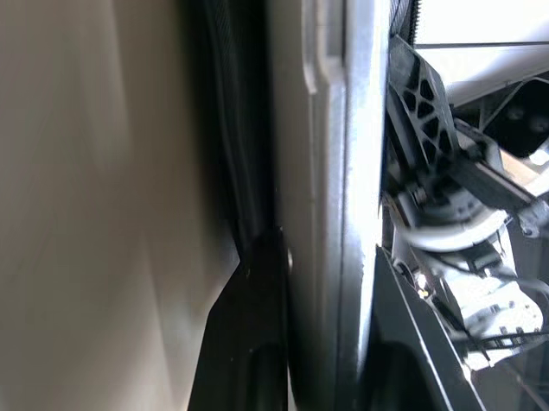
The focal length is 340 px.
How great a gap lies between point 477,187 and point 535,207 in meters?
0.023

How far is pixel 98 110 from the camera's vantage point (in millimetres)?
67

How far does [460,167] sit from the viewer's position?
0.158 metres

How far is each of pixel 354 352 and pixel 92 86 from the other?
0.069 m

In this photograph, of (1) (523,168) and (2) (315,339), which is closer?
(2) (315,339)

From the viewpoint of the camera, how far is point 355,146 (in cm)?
5.4

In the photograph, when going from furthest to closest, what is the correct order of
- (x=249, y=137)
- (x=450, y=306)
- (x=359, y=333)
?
(x=450, y=306)
(x=249, y=137)
(x=359, y=333)

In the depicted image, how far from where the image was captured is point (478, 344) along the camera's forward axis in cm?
25.6

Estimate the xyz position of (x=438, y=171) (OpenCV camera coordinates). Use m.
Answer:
(0.080, -0.017, 0.165)

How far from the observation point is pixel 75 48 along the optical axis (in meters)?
0.060

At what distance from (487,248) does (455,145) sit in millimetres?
80

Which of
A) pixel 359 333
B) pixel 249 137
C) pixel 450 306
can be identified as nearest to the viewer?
pixel 359 333

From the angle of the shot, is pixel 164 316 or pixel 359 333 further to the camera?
pixel 164 316

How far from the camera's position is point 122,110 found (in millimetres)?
72

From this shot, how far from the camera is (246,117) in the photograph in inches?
3.19

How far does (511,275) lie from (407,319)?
8.20 inches

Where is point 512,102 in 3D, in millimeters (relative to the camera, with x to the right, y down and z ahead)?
(125, -54, 177)

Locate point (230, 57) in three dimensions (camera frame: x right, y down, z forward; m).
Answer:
(-0.010, -0.034, 0.077)

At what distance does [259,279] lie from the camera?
0.069 m

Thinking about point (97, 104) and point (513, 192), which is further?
point (513, 192)

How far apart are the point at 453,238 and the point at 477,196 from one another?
0.041m

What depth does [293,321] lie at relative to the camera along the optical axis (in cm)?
6.5
